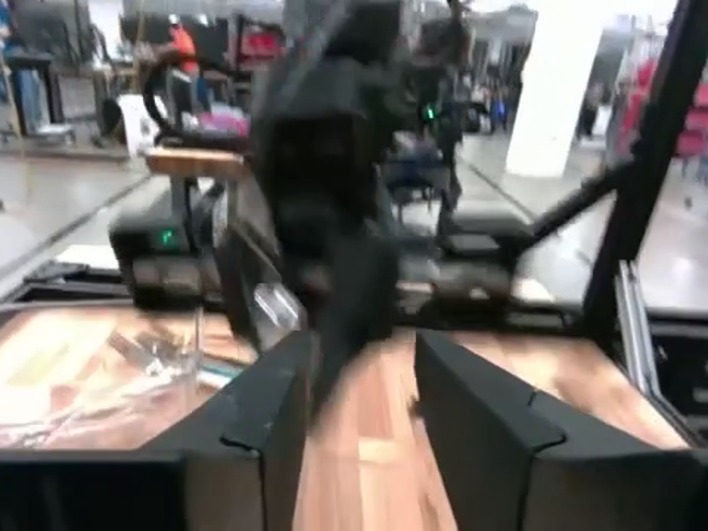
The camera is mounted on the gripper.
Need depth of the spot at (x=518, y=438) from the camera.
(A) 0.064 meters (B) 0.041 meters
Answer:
A
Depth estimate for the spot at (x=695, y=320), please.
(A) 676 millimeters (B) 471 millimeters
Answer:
A
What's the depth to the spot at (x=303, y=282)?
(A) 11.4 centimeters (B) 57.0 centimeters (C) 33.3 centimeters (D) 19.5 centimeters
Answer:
D
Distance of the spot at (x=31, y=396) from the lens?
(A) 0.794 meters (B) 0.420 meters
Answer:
B
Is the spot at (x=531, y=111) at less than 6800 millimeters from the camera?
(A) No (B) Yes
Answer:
B
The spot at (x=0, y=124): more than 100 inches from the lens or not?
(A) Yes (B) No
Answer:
A
